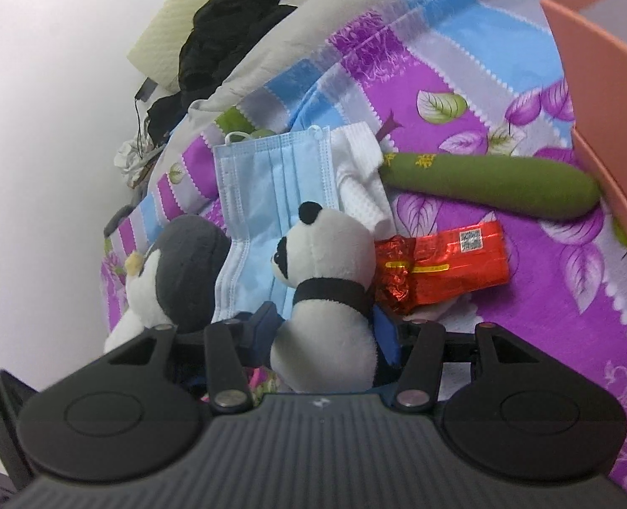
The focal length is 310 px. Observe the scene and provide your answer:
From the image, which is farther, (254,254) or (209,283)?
(209,283)

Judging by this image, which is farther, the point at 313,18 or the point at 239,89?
the point at 239,89

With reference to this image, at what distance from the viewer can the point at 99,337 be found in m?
1.123

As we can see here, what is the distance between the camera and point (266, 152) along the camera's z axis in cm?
23.2

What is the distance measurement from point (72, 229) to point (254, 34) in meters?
1.237

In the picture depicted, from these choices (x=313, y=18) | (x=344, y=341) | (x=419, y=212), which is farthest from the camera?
(x=313, y=18)

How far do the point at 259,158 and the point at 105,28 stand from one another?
6.362ft

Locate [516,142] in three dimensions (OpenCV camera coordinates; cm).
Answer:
(14.4, -7.7, 17.6)

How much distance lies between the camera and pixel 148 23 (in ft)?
3.944

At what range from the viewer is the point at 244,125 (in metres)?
0.446

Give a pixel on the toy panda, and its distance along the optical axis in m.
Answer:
[326, 294], 0.152 m

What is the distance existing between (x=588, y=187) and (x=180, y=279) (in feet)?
1.140

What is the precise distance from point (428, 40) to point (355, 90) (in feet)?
0.363

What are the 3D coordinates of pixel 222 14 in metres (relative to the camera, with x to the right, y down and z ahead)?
(-0.253, -0.638, 0.623)

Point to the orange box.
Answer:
(603, 76)

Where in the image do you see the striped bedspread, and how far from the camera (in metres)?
(465, 80), 0.229 metres

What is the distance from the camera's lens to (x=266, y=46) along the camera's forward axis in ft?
1.432

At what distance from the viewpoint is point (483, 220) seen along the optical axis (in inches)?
7.12

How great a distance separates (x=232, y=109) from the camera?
1.423ft

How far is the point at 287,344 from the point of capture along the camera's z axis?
152 millimetres
